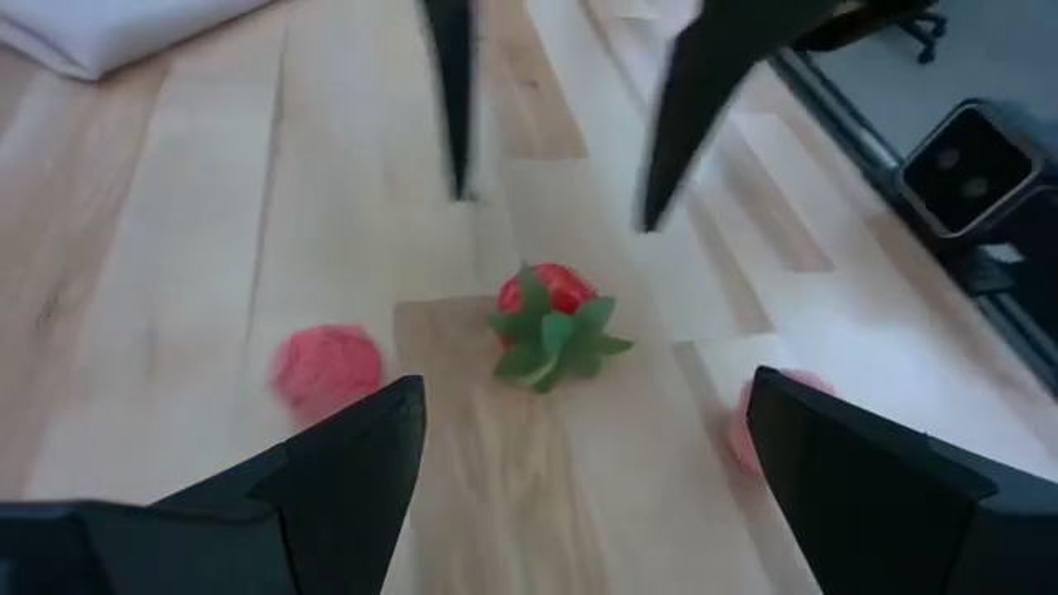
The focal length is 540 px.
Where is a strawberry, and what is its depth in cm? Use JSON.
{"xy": [549, 323], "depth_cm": 14.7}
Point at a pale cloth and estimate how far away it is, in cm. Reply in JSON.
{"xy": [83, 35], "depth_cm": 21.6}
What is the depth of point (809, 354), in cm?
19.1
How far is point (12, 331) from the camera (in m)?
0.148
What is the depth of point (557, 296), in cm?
15.2
